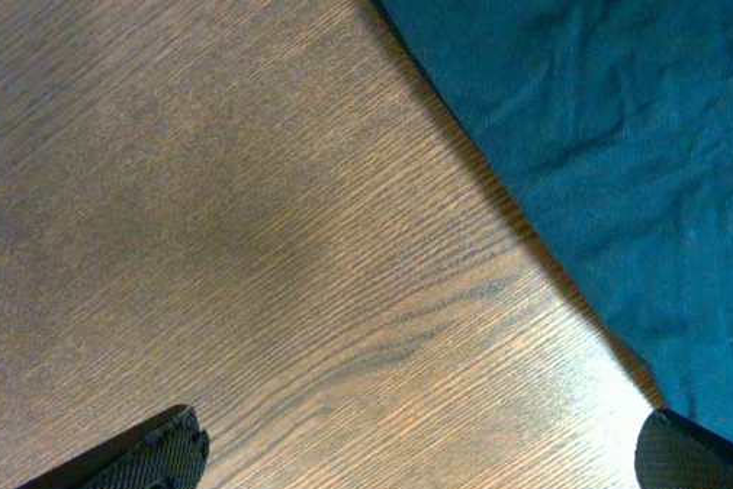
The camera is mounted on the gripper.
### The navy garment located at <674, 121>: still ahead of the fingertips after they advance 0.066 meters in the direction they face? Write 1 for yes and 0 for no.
1

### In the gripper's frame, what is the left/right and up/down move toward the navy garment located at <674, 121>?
You'd move 10.0 centimeters to the right and 4.4 centimeters up.

